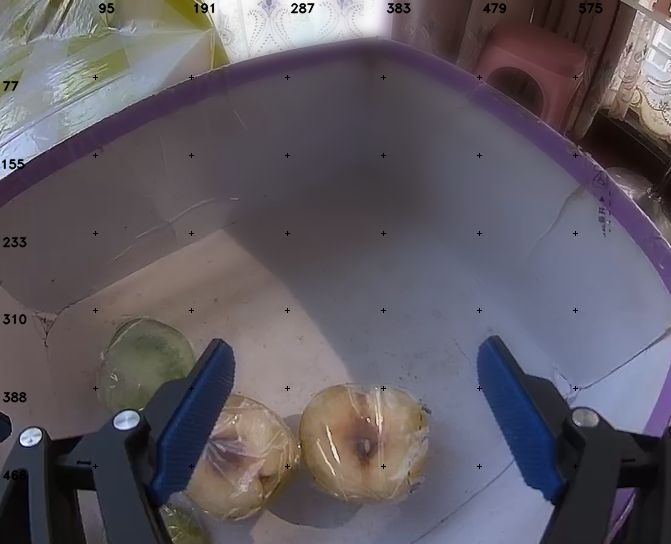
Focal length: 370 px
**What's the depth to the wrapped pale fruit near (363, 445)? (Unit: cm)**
16.0

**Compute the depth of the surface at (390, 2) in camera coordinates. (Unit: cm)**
81.1

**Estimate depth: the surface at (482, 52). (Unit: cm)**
84.6

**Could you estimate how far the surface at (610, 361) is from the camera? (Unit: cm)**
15.7

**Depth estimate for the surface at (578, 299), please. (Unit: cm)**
17.4

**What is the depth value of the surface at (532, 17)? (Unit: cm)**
99.4

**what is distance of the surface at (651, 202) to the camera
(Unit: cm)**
98.4

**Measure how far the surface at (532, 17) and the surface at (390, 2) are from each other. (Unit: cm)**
63.7

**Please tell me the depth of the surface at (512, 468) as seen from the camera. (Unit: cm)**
17.2

